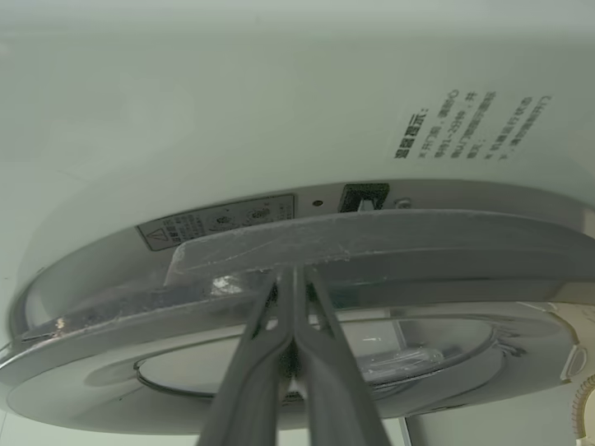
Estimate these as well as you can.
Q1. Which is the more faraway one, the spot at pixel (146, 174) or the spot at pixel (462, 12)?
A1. spot at pixel (146, 174)

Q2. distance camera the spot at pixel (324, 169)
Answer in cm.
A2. 12.4

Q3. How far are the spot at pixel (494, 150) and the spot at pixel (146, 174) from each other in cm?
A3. 10.1

